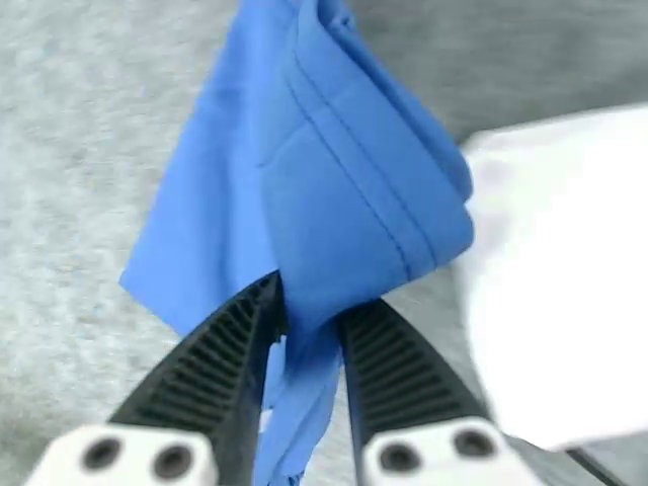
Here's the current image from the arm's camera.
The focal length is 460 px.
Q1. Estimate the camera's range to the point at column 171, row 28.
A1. I'd say 0.229 m.

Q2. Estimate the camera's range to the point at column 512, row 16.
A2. I'd say 0.196 m.

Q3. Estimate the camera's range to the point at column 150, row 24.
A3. I'd say 0.231 m.

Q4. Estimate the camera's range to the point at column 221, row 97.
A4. I'd say 0.221 m.

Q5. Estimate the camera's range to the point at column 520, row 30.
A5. I'd say 0.197 m.

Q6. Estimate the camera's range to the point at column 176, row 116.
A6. I'd say 0.238 m.

